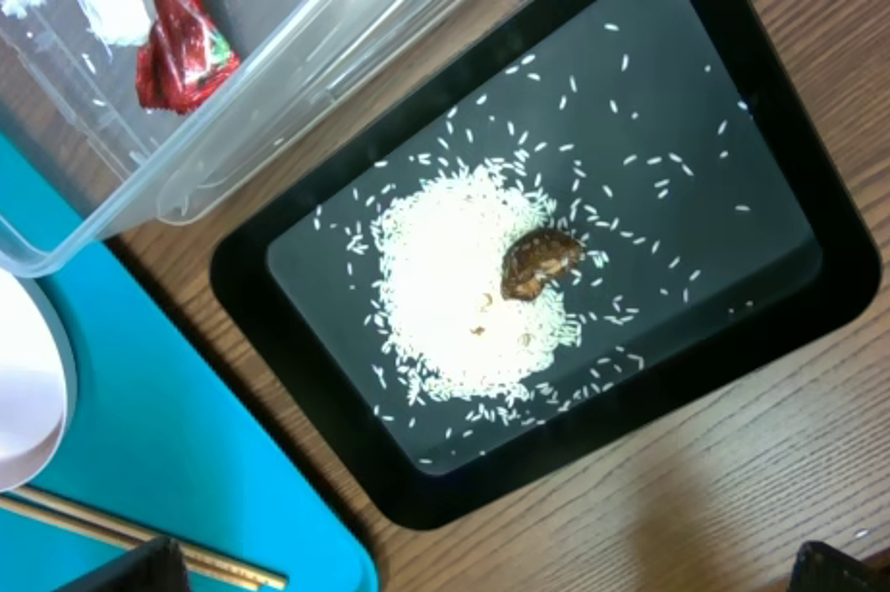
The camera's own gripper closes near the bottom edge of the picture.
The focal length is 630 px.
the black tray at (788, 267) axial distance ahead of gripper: 22.1 centimetres.
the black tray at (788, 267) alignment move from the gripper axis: Right 14.6 centimetres; down 2.0 centimetres.
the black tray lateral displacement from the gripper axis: Right 14.6 centimetres.
